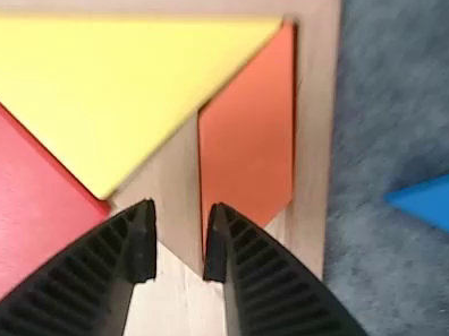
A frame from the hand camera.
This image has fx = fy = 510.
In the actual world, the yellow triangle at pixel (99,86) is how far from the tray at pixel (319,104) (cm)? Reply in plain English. The direct distance between the yellow triangle at pixel (99,86) and the tray at pixel (319,104) works out to 5.9 cm.
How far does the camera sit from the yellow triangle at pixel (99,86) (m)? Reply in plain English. The camera sees the yellow triangle at pixel (99,86) at a depth of 0.134 m.
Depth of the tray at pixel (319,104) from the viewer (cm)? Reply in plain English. In camera coordinates, the tray at pixel (319,104) has a depth of 13.9 cm.
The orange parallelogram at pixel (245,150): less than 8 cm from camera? No.
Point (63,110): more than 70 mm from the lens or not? Yes.
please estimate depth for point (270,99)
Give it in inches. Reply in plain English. Along the camera's viewing axis, point (270,99) is 5.4 in out.
